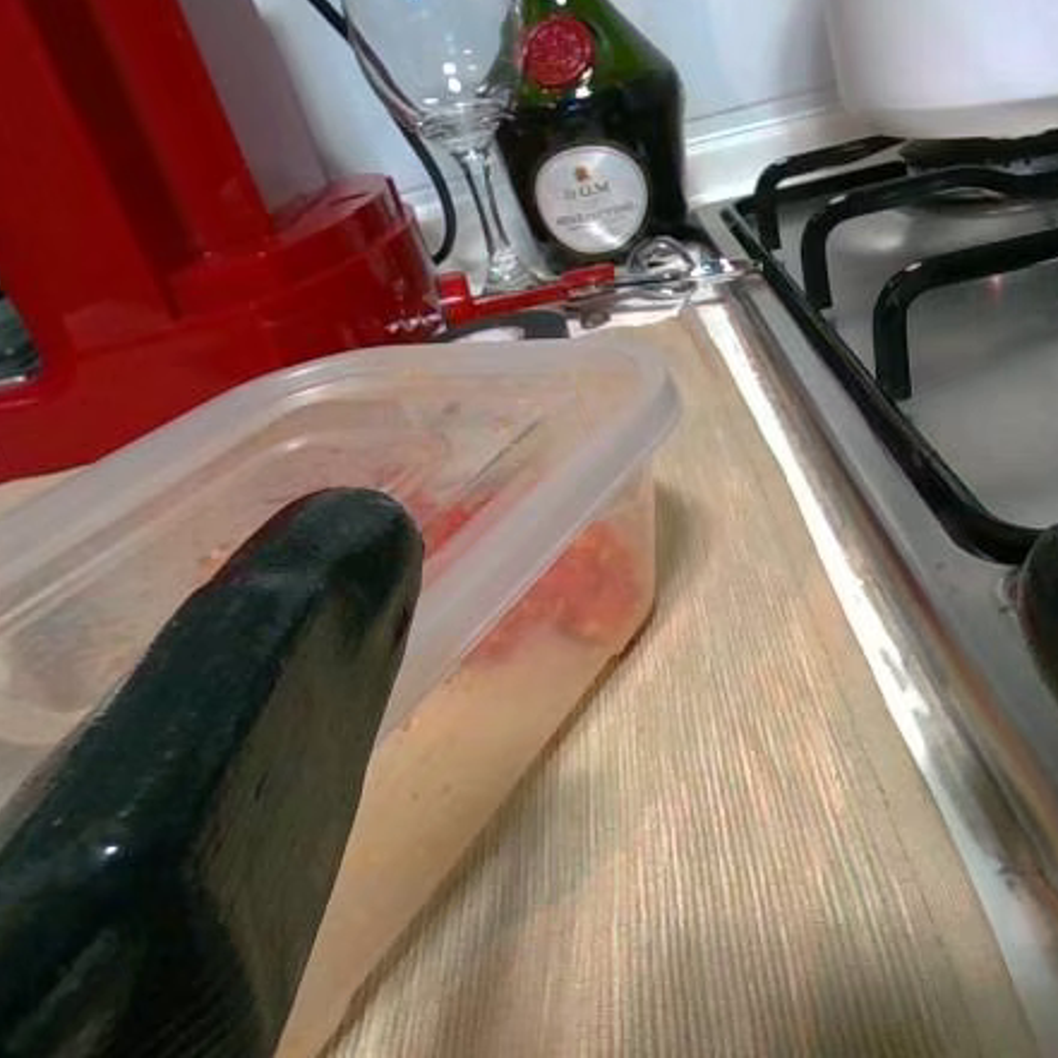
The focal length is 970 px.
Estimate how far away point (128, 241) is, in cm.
38.7
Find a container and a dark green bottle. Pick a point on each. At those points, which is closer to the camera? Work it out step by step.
Container: pixel (980, 20), depth ≈ 36.4 cm
Dark green bottle: pixel (591, 140), depth ≈ 46.9 cm
Compare the depths: 36.4 < 46.9
Closer to the camera: container
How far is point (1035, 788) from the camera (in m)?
0.153
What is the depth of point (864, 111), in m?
0.432
